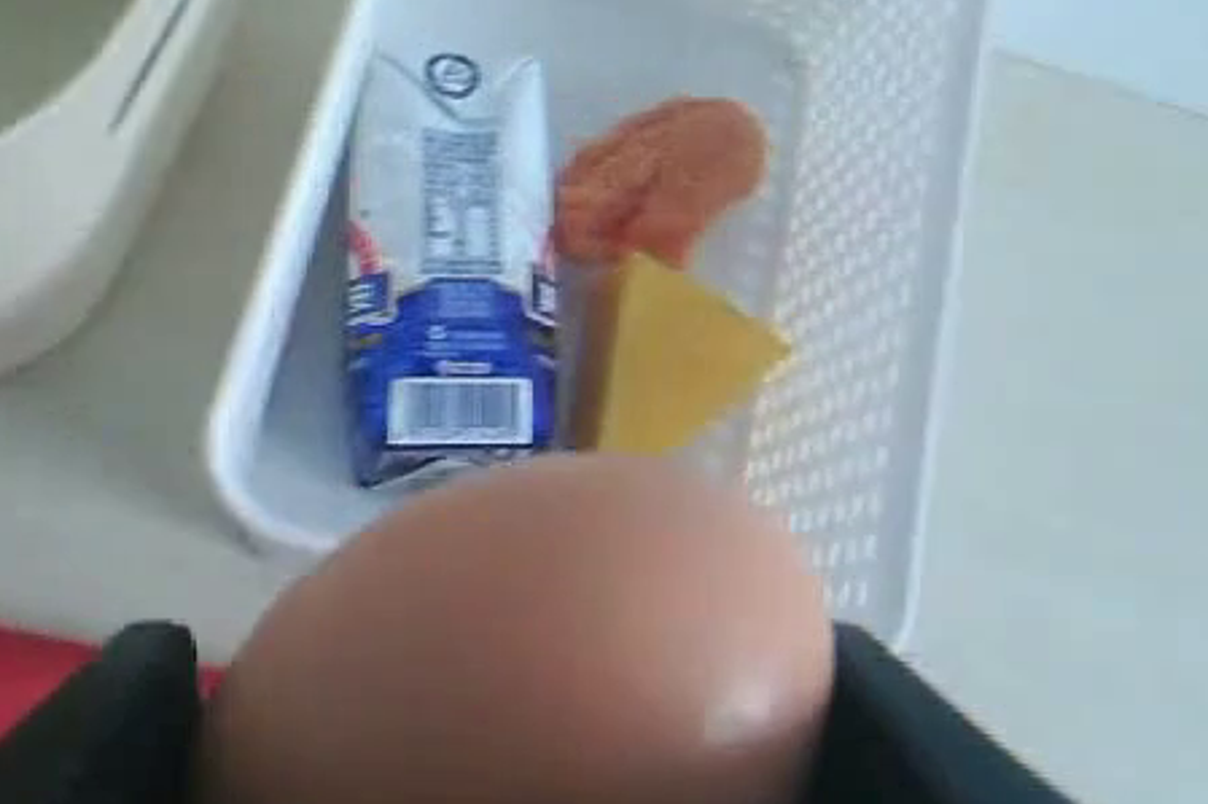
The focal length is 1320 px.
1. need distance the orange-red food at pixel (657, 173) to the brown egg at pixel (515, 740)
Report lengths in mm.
Straight line: 279 mm.
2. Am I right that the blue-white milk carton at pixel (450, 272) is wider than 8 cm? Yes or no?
no
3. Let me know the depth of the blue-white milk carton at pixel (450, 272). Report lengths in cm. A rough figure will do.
31 cm from the camera.
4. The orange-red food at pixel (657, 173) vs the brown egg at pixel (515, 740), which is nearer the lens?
The brown egg is closer to the camera.
